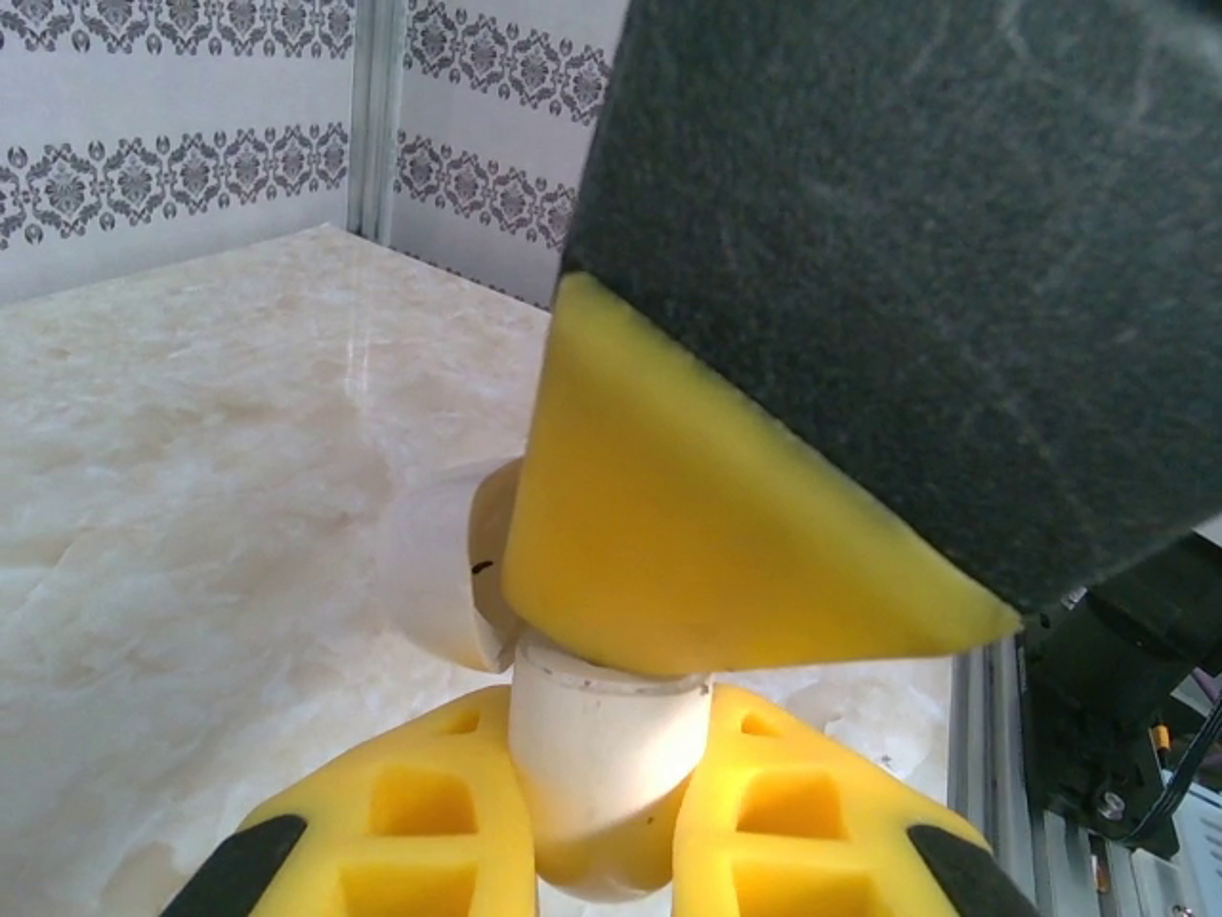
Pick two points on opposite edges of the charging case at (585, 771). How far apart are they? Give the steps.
Actual span ~ 1.7 cm
Opposite edges: (511, 753), (685, 797)
Apparent span = sqrt((685 - 511)**2 + (797 - 753)**2) = 179 px
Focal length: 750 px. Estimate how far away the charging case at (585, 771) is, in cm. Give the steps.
Depth = focal length * actual span / apparent span = 750 * 1.7 / 179 = 7.1 cm
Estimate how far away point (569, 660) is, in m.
0.069
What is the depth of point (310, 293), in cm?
68.4
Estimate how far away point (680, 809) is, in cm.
7.2
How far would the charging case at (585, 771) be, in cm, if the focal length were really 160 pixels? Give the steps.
Depth = focal length * actual span / apparent span = 160 * 1.7 / 179 = 1.5 cm
